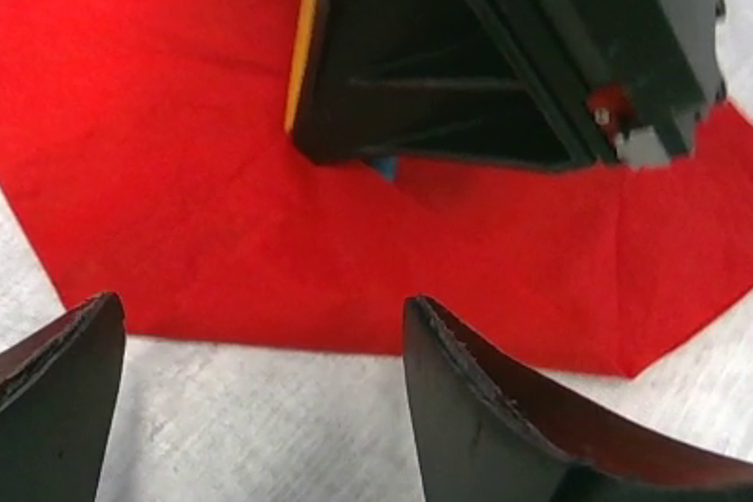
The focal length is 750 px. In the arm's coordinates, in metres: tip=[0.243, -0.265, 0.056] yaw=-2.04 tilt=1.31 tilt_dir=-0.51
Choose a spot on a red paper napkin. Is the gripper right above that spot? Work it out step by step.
Red paper napkin: at (110, 40)
Going straight down, the gripper lands at: (246, 358)
Gap right in the image: about -0.042 m
Gap up in the image: about 0.089 m
Image right, in the arm's axes = (cos(yaw), sin(yaw)) = (cos(-2.04), sin(-2.04)) = (-0.452, -0.892)
Image up, in the arm's axes = (-sin(yaw), cos(yaw)) = (0.892, -0.452)
Move = gap right * image right + gap up * image up = -0.042 * (-0.452, -0.892) + 0.089 * (0.892, -0.452) = (0.098, -0.003) m
Target = tip + move = (0.243, -0.265) + (0.098, -0.003) = (0.341, -0.268) m
Distance to move = sqrt(0.098^2 + (-0.003)^2) = 0.098 m
Lined up (within 0.02 m)? 0.098 >= 0.02, so no
